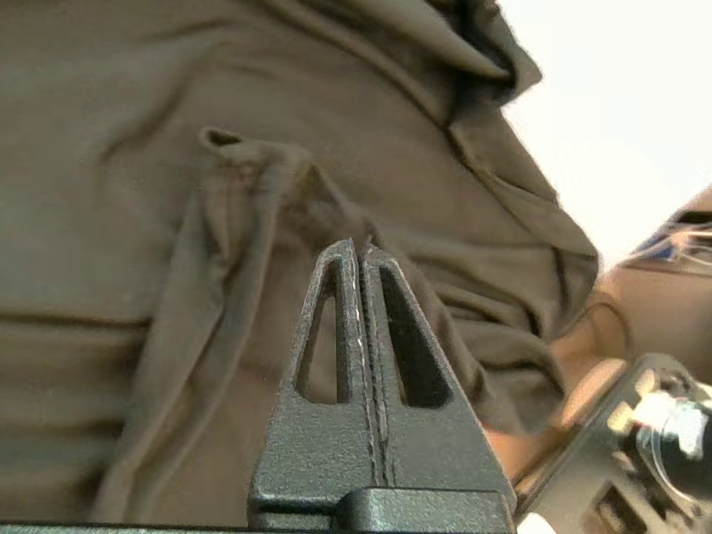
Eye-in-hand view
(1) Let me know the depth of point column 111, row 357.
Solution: approx. 17.7 centimeters
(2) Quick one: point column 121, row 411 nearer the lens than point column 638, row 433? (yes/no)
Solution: yes
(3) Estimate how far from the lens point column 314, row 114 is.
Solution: approx. 22.8 centimeters
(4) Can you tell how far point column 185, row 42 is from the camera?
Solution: approx. 19.3 centimeters
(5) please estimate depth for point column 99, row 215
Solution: approx. 17.6 centimeters
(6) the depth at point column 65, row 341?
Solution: approx. 16.7 centimeters
